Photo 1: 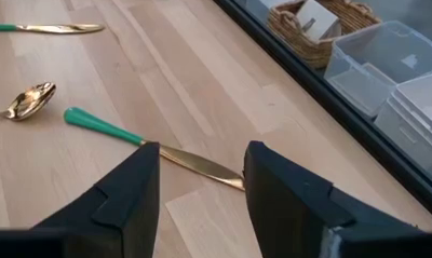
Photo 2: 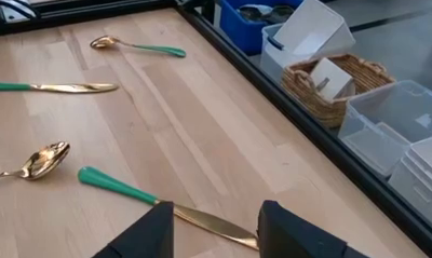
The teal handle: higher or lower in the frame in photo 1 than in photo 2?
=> higher
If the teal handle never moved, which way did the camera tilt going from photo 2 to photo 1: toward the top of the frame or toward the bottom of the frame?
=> toward the bottom of the frame
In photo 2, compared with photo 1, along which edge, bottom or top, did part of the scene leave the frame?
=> bottom
